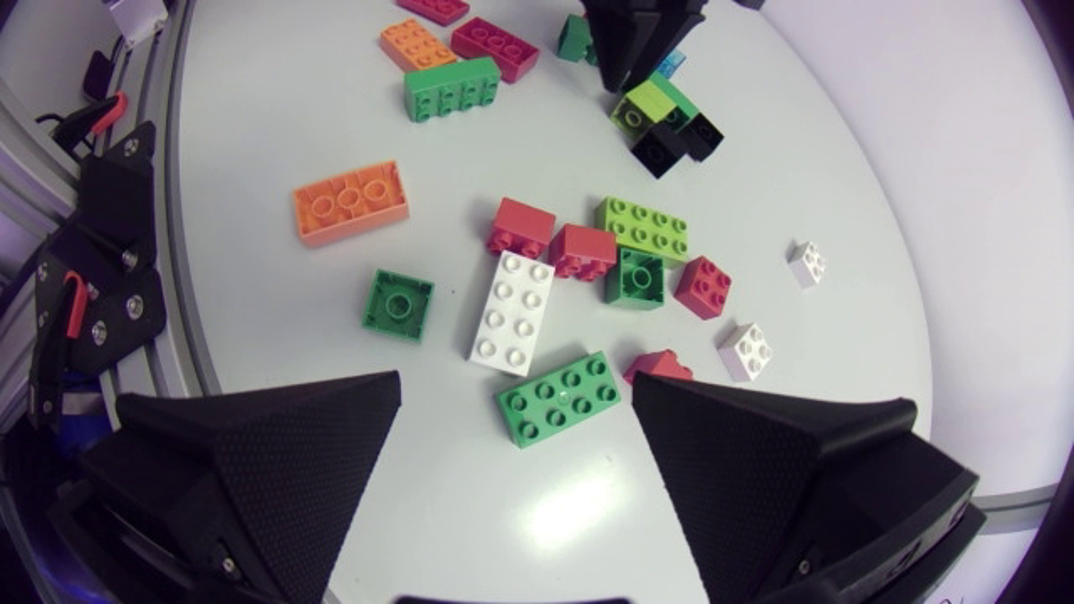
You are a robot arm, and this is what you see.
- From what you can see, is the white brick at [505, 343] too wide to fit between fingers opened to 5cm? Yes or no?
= no
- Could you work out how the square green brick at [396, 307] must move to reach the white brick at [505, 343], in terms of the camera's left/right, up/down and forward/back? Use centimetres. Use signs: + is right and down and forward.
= [6, 2, 0]
